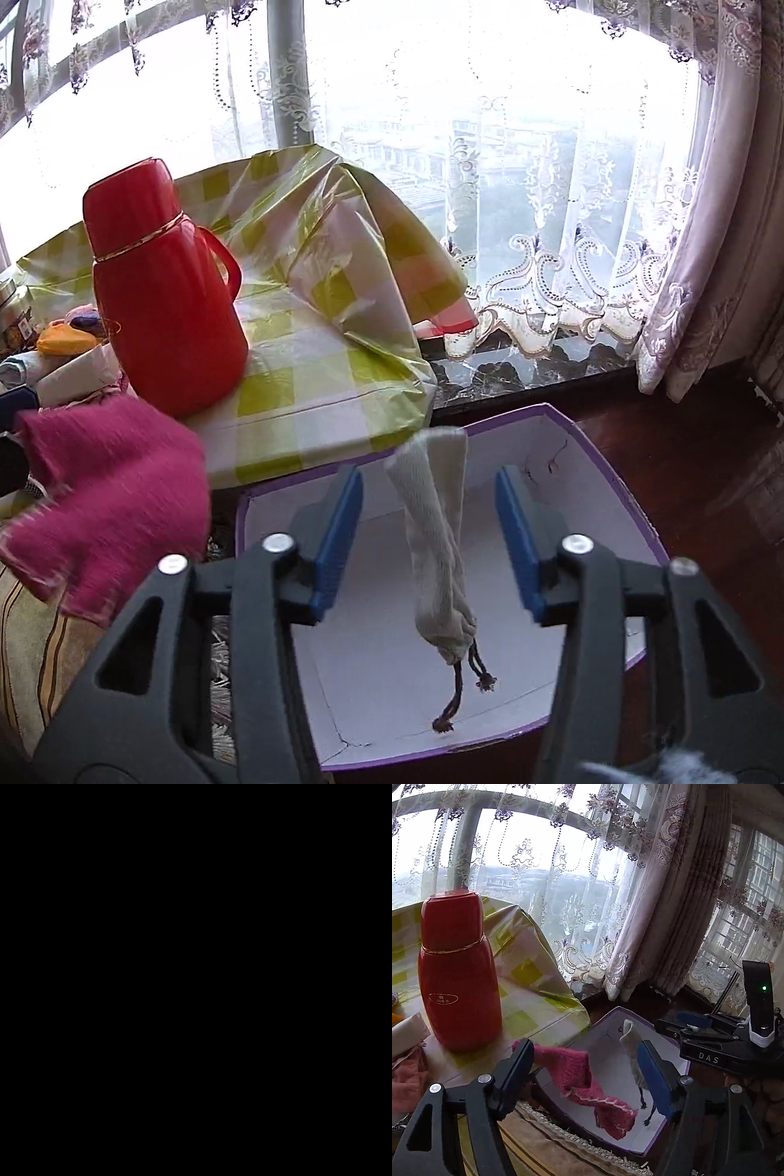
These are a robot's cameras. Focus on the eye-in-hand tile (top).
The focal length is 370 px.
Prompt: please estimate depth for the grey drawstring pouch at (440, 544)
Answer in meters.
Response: It's roughly 0.11 m from the lens.

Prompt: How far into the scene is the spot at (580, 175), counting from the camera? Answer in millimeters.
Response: The spot at (580, 175) sits about 687 mm away.

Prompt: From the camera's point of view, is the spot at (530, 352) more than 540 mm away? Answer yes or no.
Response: yes

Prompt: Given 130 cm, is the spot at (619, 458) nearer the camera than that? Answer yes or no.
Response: yes

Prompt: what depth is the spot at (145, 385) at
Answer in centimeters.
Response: Approximately 29 cm.

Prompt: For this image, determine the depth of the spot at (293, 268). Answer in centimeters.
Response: I'd say 45 cm.

